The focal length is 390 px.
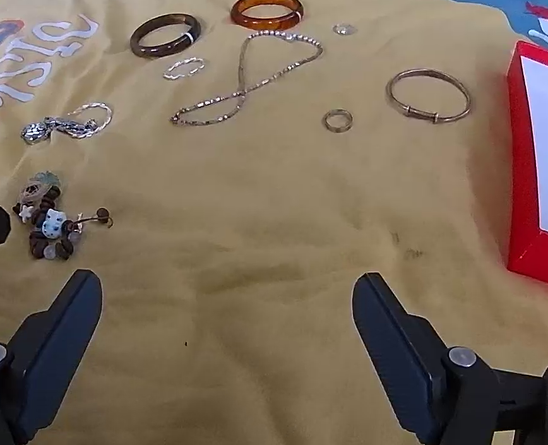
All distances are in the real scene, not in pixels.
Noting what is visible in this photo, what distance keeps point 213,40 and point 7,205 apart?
242mm

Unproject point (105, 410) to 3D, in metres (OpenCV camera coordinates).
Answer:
(-0.072, 0.088, 0.149)

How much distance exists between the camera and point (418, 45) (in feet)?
1.064

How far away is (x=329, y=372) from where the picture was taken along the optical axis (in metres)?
0.164

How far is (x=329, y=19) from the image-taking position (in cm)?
35.9

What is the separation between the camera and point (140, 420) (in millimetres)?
148

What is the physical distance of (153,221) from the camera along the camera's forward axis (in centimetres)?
21.5

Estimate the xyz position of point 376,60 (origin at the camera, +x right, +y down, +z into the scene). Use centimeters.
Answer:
(9.4, -13.9, 31.4)

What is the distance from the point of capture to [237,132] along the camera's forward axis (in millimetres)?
262

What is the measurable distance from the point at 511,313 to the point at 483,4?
15.74 inches

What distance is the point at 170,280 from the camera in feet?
0.633

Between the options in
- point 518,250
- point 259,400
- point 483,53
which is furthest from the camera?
point 483,53

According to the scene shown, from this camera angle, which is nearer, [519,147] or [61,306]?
[61,306]

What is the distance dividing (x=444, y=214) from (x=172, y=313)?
159 millimetres

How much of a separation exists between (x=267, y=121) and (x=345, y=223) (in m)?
0.101

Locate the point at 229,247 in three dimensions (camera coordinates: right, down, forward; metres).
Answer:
(-0.023, 0.013, 0.205)

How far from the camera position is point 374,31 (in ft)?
1.124

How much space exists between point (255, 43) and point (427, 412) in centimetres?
33.4

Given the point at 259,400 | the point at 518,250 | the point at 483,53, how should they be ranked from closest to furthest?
the point at 259,400 → the point at 518,250 → the point at 483,53

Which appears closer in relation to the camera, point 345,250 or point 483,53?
point 345,250

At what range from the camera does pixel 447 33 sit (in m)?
0.334

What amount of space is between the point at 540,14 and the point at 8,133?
24.90 inches

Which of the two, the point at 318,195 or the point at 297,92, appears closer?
the point at 318,195
